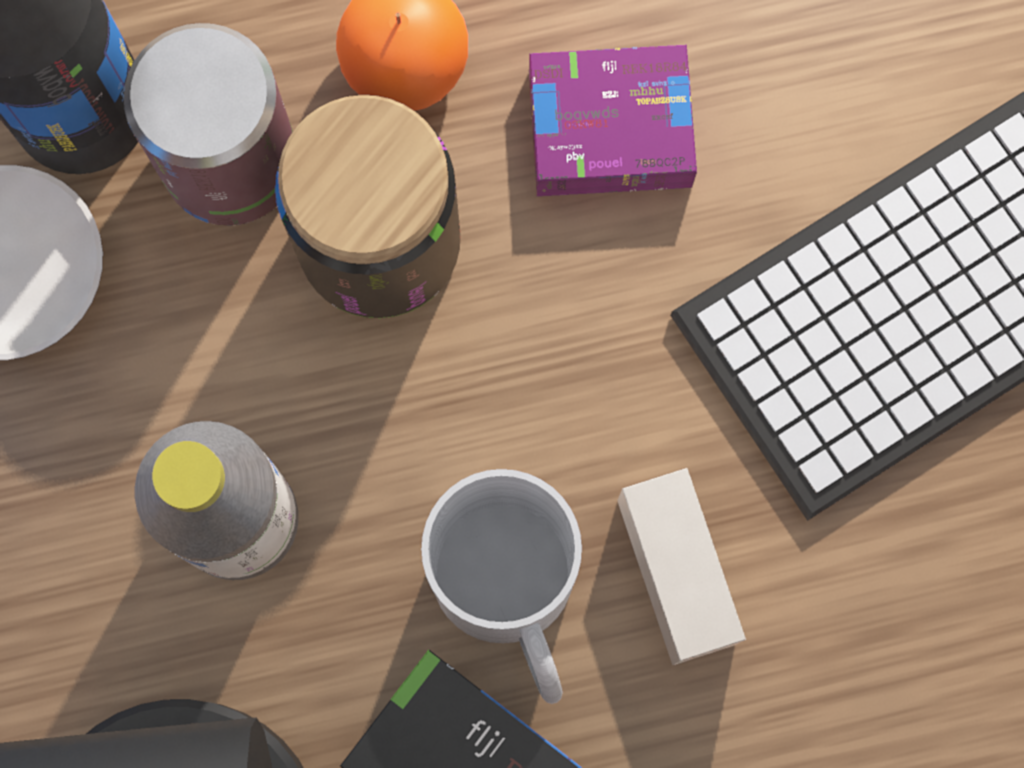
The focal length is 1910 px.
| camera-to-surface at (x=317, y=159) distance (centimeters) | 90.8 |
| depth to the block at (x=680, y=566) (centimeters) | 94.5 |
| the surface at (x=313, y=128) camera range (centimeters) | 91.1 |
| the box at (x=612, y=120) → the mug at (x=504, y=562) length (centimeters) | 23.9 |
